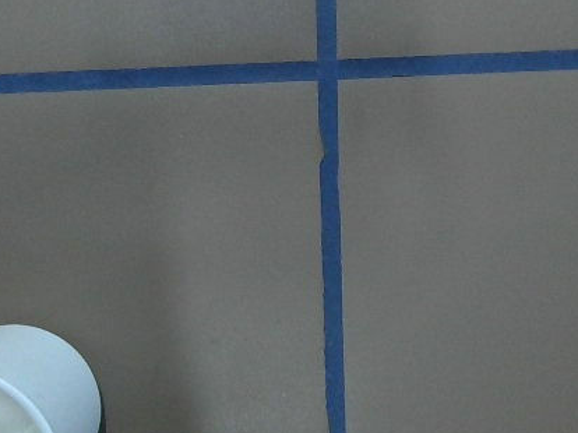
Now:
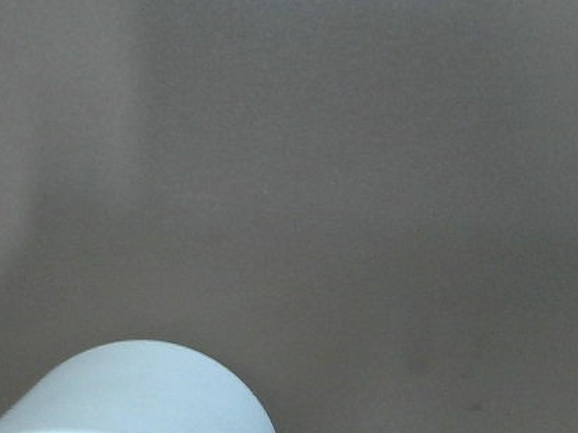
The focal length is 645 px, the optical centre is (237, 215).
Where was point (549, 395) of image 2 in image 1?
[257, 328]
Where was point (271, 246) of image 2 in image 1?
[77, 258]
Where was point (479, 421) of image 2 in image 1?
[217, 349]
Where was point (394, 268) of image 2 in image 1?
[153, 263]
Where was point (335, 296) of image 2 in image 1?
[120, 284]
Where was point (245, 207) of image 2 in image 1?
[58, 237]
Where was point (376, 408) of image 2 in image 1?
[154, 349]
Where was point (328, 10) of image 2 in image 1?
[91, 114]
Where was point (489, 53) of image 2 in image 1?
[189, 128]
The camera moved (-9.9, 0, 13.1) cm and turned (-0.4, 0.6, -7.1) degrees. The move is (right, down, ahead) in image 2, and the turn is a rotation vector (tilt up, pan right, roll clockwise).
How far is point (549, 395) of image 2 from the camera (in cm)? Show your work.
Same point in image 1: (257, 328)
Lens distortion: small
Corrected for the turn = (257, 328) rotated by (0.4, -0.6, 7.1) degrees = (236, 325)
Disparity in x = 236 − 549 = -313 px
Pixels from centre = 236 − 237 = -1 px
Depth = (focal length × move right − pixels from centre × move ahead) ÷ disparity = (645 × (-9.9) − (-1) × 13.1) ÷ (-313) = (-6385.5 − (-13.1)) ÷ (-313) = -6372.4 ÷ (-313) = 20.4 cm
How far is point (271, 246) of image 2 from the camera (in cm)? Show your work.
Same point in image 1: (77, 258)
Lens distortion: small
Corrected for the turn = (77, 258) rotated by (0.4, -0.6, 7.1) degrees = (66, 233)
Disparity in x = 66 − 271 = -205 px
Pixels from centre = 66 − 237 = -171 px
Depth = (focal length × move right − pixels from centre × move ahead) ÷ disparity = (645 × (-9.9) − (-171) × 13.1) ÷ (-205) = (-6385.5 − (-2240.1)) ÷ (-205) = -4145.4 ÷ (-205) = 20.2 cm
